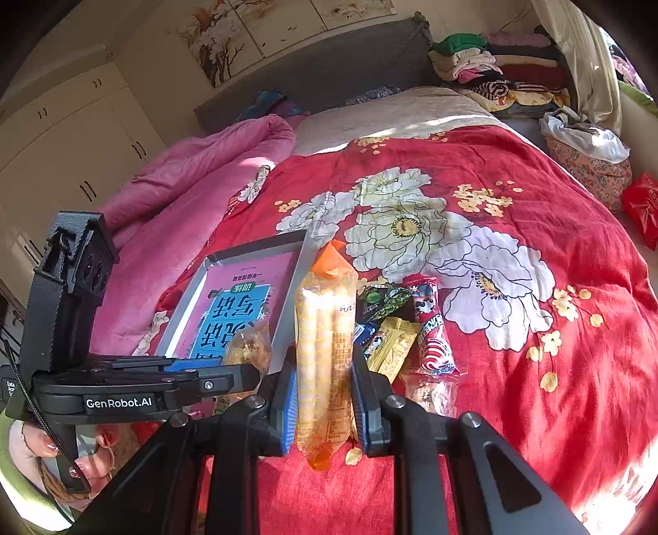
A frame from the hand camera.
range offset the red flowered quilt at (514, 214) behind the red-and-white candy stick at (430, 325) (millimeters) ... 62
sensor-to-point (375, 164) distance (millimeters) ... 495
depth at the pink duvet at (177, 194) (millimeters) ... 713
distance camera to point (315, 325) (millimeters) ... 97
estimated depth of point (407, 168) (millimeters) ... 431
